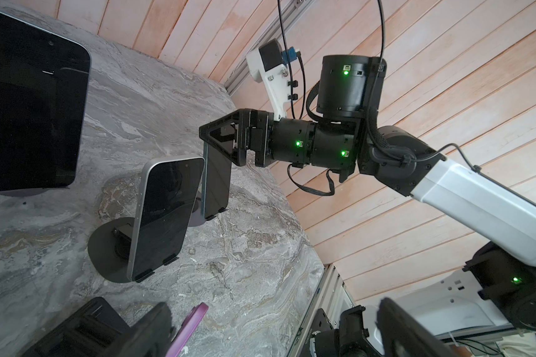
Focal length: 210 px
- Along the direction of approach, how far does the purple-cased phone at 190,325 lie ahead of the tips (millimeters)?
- 36 mm.
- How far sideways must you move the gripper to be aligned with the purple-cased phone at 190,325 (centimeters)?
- 6.3 cm left.
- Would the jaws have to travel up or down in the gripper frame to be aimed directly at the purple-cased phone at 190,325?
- Down.
